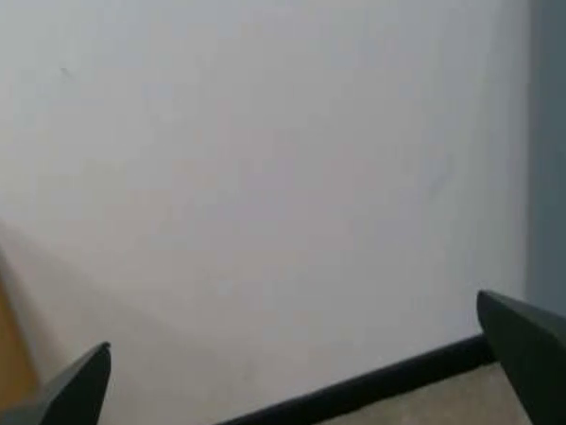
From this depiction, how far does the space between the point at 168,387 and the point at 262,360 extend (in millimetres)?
163

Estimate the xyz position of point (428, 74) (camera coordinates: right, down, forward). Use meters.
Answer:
(0.212, -0.150, 0.693)

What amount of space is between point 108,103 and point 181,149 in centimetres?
11.0

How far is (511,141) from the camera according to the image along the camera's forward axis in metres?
0.74

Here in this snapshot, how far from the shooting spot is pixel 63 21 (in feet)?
1.96

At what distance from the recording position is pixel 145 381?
0.75 m

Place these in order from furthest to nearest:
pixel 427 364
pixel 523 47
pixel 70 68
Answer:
pixel 427 364
pixel 523 47
pixel 70 68

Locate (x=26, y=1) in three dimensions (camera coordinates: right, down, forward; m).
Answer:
(-0.328, -0.202, 0.585)

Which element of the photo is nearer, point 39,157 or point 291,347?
point 39,157

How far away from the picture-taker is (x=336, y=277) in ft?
2.48

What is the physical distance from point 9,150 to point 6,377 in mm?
242

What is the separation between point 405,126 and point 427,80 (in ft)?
0.18

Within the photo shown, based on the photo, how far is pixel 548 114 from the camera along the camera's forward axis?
665mm

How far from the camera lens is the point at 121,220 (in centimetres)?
67.4

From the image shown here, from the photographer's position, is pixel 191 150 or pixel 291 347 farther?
pixel 291 347

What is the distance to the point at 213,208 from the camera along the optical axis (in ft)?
2.27

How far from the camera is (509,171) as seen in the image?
2.481ft

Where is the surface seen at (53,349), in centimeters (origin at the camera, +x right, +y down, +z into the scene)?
(-37.0, 16.5, 70.9)

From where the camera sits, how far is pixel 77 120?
63.1 cm

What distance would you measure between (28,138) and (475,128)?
657 mm

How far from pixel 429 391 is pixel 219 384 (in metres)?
0.38

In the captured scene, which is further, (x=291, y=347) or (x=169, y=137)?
(x=291, y=347)

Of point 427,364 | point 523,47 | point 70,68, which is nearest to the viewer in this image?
point 70,68
